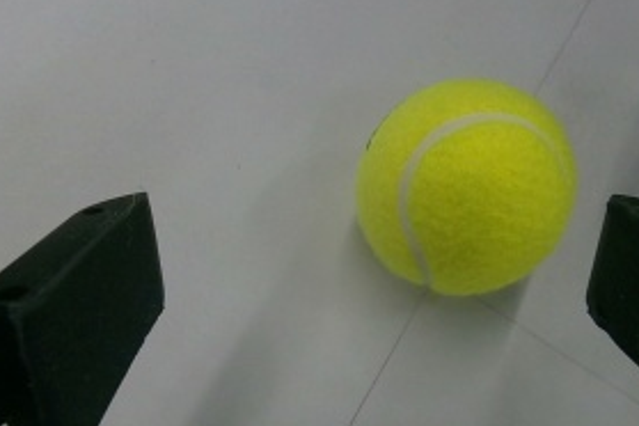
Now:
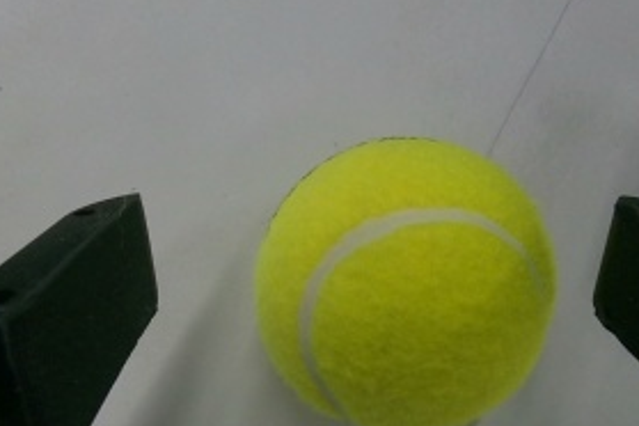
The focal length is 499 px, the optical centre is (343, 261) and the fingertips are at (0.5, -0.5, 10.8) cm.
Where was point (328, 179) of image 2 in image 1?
[416, 101]
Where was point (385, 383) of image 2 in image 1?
[460, 228]
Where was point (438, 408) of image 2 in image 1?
[494, 251]
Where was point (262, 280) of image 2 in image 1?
[367, 171]
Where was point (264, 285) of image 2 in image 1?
[370, 173]
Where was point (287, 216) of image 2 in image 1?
[388, 127]
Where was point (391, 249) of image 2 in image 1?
[464, 136]
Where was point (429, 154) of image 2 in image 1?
[487, 83]
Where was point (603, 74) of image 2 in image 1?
[614, 63]
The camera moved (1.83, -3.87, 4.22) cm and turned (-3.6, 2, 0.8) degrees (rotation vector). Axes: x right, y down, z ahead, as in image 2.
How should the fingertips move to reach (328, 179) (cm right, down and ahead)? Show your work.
In image 1: (416, 101)
Lens distortion: small
Without the rotation = (416, 101) rotated by (3.6, -2, -0.8) degrees = (397, 66)
Shift in y = 66 − 179 = -113 px
Pixels from centre = 66 − 261 = -195 px
Depth = (focal length × move down − pixels from centre × move ahead) / shift = (499 × (-3.87) − (-195) × 4.22) / (-113) = (-1931.13 − (-822.9)) / (-113) = -1108.23 / (-113) = 9.8 cm
Right of the camera = (x − centre x) × depth / focal length = (328 − 343) × 9.8 / 499 = -0.3 cm
Down from the camera = (y − centre y) × depth / focal length = (179 − 261) × 9.8 / 499 = -1.6 cm
From the fingertips = (right, down, depth) − fingertips = (-0.3, -1.6, 9.8) − (0.5, -0.5, 10.8) = (-0.8, -1.1, -1.0) cm
Between the fingers? maybe
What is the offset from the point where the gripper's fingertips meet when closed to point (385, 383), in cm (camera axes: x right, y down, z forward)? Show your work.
In image 1: (460, 228)
Lens distortion: small
Without the rotation = (460, 228) rotated by (3.6, -2, -0.8) degrees = (442, 195)
Shift in y = 195 − 383 = -188 px
Pixels from centre = 195 − 261 = -66 px
Depth = (focal length × move down − pixels from centre × move ahead) / shift = (499 × (-3.87) − (-66) × 4.22) / (-188) = (-1931.13 − (-278.52)) / (-188) = -1652.61 / (-188) = 8.8 cm
Right of the camera = (x − centre x) × depth / focal length = (385 − 343) × 8.8 / 499 = 0.7 cm
Down from the camera = (y − centre y) × depth / focal length = (383 − 261) × 8.8 / 499 = 2.2 cm
From the fingertips = (right, down, depth) − fingertips = (0.7, 2.2, 8.8) − (0.5, -0.5, 10.8) = (0.2, 2.7, -2.0) cm
Between the fingers? no
